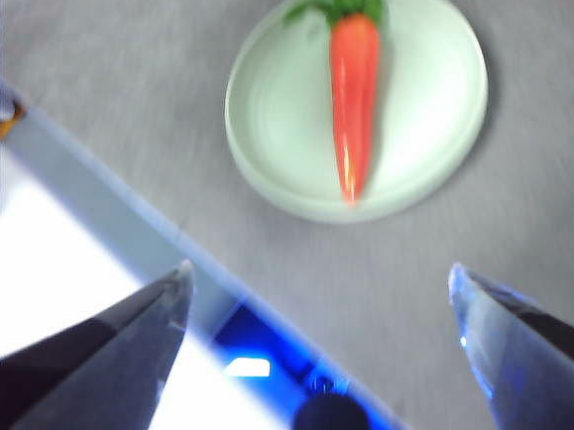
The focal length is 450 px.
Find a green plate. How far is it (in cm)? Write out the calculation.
Location: (431, 77)
Edge pixels: (225, 117), (485, 81)
Span in the image = √((485 − 225)² + (117 − 81)²) = 262 px
Actual span ≈ 19.7 cm
Depth = focal length × actual span / span in the image = 450 × 19.7 / 262 = 33.8 cm
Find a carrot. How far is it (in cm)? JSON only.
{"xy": [354, 13], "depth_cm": 35.0}
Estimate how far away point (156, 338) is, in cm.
10.6
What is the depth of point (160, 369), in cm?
10.9
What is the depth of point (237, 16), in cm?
41.3
